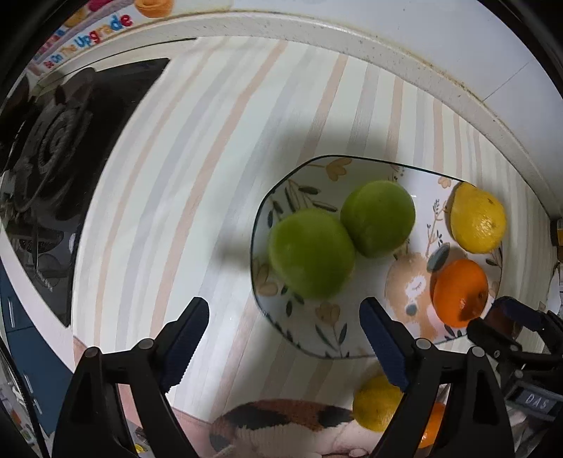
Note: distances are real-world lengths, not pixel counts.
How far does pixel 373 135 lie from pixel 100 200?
0.303 metres

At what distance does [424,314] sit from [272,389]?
159 millimetres

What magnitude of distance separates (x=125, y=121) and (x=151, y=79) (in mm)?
71

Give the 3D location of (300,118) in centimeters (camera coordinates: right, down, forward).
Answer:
(1.7, -11.7, 18.6)

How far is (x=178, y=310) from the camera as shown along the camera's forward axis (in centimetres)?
17.0

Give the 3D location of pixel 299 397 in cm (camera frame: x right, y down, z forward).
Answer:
(1.6, 14.9, 16.4)

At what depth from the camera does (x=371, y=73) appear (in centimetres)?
19.3

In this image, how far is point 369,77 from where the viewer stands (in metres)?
0.193

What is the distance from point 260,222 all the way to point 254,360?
4.68 inches

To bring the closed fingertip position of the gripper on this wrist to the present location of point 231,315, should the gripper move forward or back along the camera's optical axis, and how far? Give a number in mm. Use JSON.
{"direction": "forward", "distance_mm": 40}

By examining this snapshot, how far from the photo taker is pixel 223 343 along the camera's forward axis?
0.168m

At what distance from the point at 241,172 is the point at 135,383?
17.1cm

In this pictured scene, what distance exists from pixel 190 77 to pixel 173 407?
1.247ft

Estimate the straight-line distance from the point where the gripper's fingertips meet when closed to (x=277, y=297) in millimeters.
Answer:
23

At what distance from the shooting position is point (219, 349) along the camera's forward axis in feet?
0.550

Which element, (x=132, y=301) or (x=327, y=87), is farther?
(x=327, y=87)

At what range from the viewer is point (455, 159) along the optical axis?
186mm

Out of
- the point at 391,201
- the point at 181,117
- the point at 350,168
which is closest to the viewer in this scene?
the point at 391,201

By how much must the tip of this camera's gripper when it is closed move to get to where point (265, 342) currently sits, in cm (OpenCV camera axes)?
(-1.4, 5.3, 3.8)

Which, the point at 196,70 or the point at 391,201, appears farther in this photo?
the point at 196,70

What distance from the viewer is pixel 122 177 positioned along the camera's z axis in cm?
17.9

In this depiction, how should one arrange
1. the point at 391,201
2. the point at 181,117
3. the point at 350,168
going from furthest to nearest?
1. the point at 181,117
2. the point at 350,168
3. the point at 391,201

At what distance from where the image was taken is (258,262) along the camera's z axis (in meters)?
0.147

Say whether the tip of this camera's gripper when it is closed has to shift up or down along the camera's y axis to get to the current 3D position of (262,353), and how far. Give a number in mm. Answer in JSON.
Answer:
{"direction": "down", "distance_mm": 64}

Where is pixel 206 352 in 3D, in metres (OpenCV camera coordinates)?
(-0.070, 0.102, 0.167)

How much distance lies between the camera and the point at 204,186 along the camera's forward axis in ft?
0.587

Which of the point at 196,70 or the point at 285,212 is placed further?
the point at 196,70
